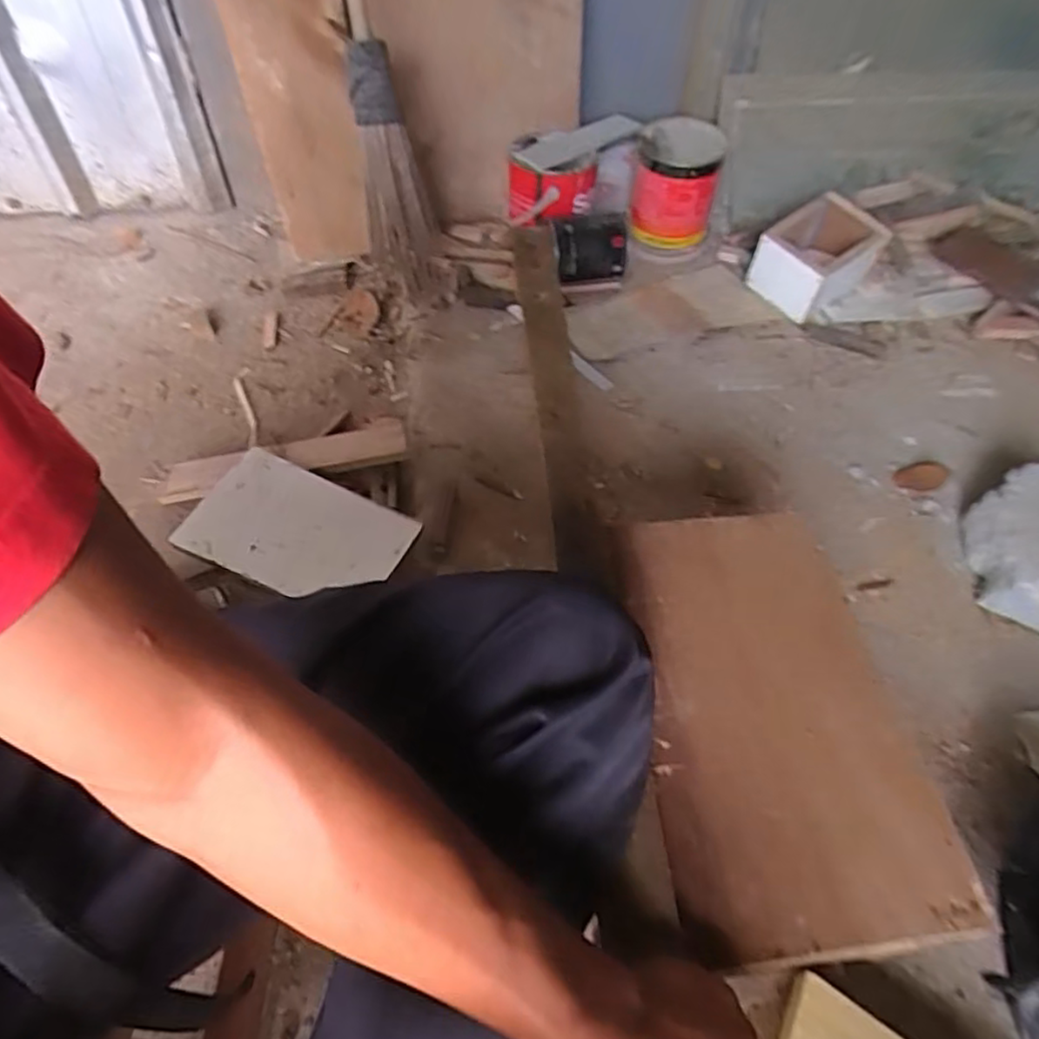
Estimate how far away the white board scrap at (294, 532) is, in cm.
81.3
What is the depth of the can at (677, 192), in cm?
119.3
